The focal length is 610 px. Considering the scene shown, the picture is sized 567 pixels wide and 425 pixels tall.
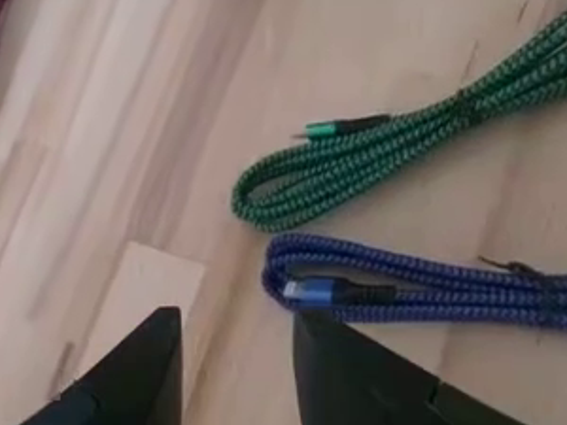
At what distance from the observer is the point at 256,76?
10.29 inches

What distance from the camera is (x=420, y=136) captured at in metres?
0.214

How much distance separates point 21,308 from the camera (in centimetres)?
27.4

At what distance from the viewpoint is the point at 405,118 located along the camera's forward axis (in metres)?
0.220

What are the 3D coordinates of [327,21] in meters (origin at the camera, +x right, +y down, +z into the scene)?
(0.017, -0.077, 0.256)

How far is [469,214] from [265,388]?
9.1 cm

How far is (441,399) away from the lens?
0.072 metres

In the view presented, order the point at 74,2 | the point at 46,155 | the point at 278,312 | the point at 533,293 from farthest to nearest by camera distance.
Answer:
the point at 74,2, the point at 46,155, the point at 278,312, the point at 533,293

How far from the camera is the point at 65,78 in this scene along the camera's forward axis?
30.7 cm

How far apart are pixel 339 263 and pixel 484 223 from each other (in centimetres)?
4.8

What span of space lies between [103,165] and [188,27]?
7.5 cm

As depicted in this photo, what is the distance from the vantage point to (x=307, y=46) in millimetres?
256

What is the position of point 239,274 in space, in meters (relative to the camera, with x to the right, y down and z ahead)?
(-0.018, 0.024, 0.237)

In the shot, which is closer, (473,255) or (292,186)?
(473,255)

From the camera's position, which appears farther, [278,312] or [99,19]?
[99,19]

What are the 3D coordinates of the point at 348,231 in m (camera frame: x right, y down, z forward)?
(0.022, 0.007, 0.225)

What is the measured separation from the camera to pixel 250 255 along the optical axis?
237 mm

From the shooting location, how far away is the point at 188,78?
0.275 m

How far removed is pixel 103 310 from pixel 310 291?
100mm

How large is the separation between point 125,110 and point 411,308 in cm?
16.2

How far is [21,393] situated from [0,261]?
68mm

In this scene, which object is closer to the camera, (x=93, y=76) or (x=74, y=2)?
(x=93, y=76)

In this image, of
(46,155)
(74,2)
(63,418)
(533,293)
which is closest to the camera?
(63,418)
